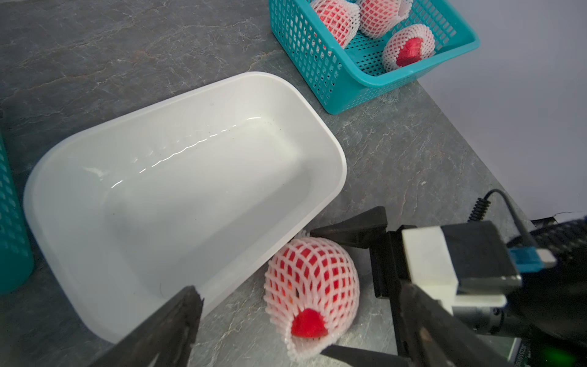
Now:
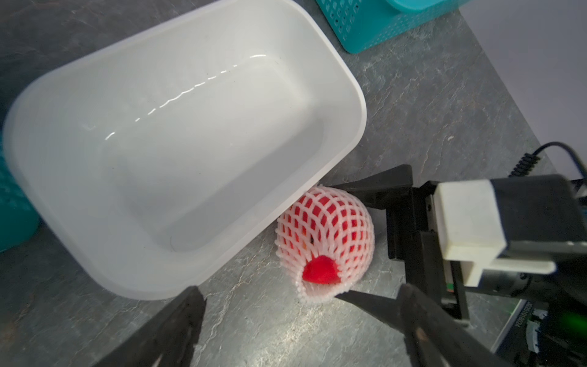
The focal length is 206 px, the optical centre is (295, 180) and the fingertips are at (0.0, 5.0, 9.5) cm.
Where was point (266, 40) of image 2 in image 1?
[261, 106]
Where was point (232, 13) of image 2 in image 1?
[234, 87]
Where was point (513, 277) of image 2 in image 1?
[487, 313]
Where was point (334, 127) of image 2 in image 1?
[319, 177]
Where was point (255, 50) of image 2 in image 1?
[252, 114]
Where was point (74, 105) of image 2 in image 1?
[90, 158]
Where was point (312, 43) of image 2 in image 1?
[298, 109]
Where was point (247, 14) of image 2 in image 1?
[246, 88]
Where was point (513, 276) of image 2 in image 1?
[487, 313]
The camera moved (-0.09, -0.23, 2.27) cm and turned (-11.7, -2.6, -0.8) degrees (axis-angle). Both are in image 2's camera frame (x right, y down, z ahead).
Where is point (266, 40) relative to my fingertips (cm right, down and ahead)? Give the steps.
In image 1: (261, 106)
Lens distortion: small, but non-square pixels can throw off triangulation
Estimated depth: about 22.4 cm
Right of the camera: about -3.2 cm
Down from the camera: about -14.3 cm
From the fingertips = (right, down, depth) - fingertips = (-3.2, -14.3, 22.4) - (0.0, 5.0, 9.5) = (-3.2, -19.3, 12.9) cm
If I closed now, would that point be between the fingertips? no
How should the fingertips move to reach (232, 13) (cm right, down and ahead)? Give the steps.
In image 1: (234, 87)
Lens distortion: small, but non-square pixels can throw off triangulation
Estimated depth: about 18.7 cm
Right of the camera: about -5.8 cm
Down from the camera: about -14.2 cm
From the fingertips = (right, down, depth) - fingertips = (-5.8, -14.2, 18.7) - (0.0, 5.0, 9.5) = (-5.8, -19.2, 9.2) cm
If I closed now, would that point be between the fingertips? no
